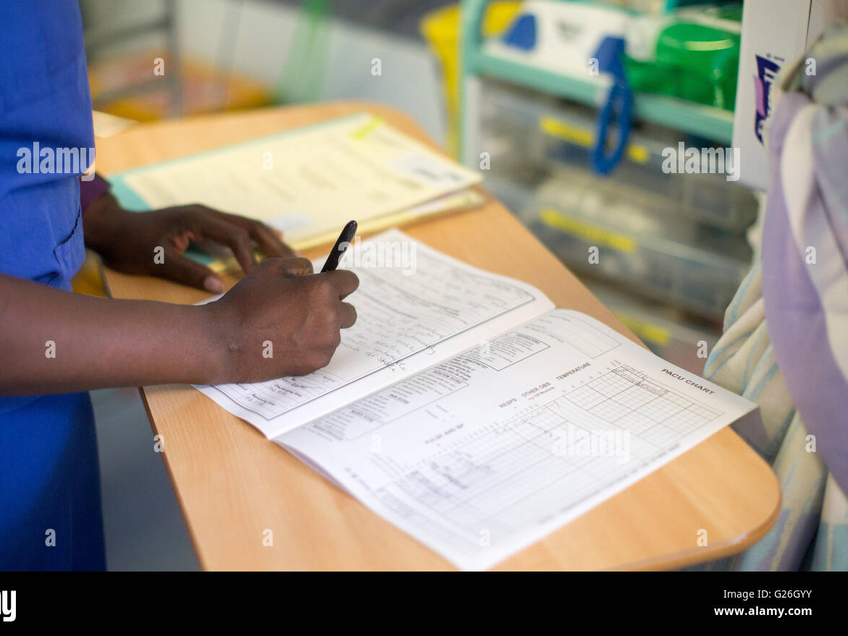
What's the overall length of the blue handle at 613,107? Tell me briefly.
About 18 centimeters, I think.

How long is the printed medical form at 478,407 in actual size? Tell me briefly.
39 centimeters or so.

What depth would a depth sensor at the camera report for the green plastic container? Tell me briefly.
154 centimeters or so.

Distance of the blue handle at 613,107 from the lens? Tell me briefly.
It's about 165 centimeters away.

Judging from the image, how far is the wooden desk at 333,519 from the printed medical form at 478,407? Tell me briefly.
14 centimeters

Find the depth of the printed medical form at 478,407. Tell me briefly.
About 92 centimeters from the camera.

